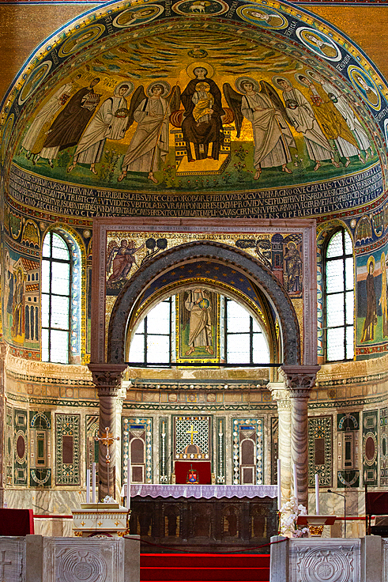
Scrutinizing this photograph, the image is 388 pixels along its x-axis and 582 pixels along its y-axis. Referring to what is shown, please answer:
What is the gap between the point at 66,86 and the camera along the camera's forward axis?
2569cm

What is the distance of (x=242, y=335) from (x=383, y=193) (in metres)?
6.88

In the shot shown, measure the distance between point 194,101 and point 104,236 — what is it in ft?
14.6

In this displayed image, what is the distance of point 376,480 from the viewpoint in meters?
25.2

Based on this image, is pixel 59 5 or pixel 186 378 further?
pixel 186 378

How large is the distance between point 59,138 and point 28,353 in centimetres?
545

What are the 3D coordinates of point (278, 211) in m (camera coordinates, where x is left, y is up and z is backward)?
(-2.22, 2.09, -27.81)

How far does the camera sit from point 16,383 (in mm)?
25419

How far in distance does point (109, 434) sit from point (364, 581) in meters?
10.1

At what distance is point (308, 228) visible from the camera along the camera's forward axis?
86.2ft

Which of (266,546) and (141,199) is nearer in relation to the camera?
(266,546)

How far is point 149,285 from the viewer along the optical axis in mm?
26509

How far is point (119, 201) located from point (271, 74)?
5.20m

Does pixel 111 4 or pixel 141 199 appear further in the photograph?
pixel 141 199

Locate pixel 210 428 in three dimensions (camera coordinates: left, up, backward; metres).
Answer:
(-0.46, -3.76, -29.14)

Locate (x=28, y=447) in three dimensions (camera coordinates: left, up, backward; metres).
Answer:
(4.01, -3.79, -25.82)

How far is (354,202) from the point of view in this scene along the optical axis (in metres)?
26.8

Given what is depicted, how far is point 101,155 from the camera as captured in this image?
90.7ft

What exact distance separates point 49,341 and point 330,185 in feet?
27.3

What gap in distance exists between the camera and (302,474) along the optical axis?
25015 millimetres

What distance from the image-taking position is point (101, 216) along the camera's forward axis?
27840mm
